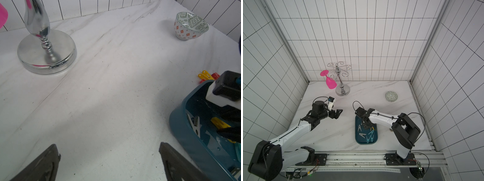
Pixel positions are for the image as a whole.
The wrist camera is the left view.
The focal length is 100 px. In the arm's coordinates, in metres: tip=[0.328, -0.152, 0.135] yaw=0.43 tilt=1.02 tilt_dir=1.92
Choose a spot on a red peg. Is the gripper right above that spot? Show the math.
Red peg: pixel (215, 74)
Spot straight below the gripper: (97, 151)
Offset right in the image ≈ 0.351 m
Offset up in the image ≈ 0.193 m
Image right, in the arm's axes = (cos(yaw), sin(yaw)) = (cos(0.43), sin(0.43)) = (0.909, 0.417)
Image up, in the arm's axes = (-sin(yaw), cos(yaw)) = (-0.417, 0.909)
Move = offset right × image right + offset up × image up = 0.351 × (0.909, 0.417) + 0.193 × (-0.417, 0.909) = (0.239, 0.322) m
Goal = tip + move = (0.328, -0.152) + (0.239, 0.322) = (0.567, 0.170) m
Length of the move = √(0.239² + 0.322²) = 0.401 m
Lined up (within 0.02 m)? 0.401 ≥ 0.02, so no
